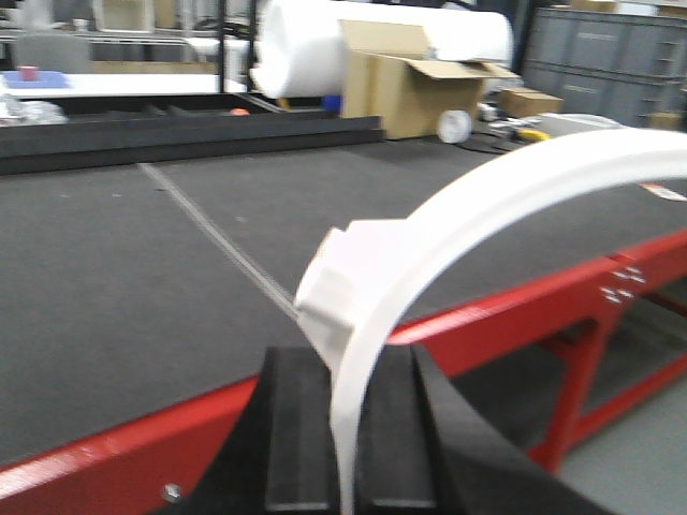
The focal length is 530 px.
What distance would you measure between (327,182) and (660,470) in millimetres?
1222

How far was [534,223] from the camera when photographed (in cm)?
110.0

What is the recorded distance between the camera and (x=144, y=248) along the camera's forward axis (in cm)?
89.8

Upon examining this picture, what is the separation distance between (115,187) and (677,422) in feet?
5.788

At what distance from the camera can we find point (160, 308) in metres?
0.737

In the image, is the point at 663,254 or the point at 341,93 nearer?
the point at 663,254

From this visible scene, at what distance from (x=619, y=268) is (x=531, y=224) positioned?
0.633 ft

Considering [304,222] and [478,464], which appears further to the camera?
[304,222]

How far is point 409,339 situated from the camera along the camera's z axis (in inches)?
27.60

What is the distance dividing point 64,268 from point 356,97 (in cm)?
114.9

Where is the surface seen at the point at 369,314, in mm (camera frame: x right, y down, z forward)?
(5, 14, 99)

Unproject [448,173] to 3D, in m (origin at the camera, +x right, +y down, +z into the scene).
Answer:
(0.277, -0.175, 1.385)

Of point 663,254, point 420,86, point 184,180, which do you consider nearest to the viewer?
point 663,254

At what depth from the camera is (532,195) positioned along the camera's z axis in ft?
0.355

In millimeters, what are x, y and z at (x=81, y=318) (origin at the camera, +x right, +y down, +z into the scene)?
(-344, 103, 705)

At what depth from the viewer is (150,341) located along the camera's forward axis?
66.8 centimetres

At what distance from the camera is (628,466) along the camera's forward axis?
4.932ft

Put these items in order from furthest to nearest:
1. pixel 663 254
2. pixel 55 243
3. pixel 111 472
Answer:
pixel 663 254 → pixel 55 243 → pixel 111 472

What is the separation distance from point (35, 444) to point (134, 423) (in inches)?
3.45

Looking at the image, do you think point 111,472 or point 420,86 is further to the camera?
point 420,86

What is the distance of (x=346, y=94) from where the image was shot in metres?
1.759

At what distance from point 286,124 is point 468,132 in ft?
1.972

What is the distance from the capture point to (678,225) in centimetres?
113.4
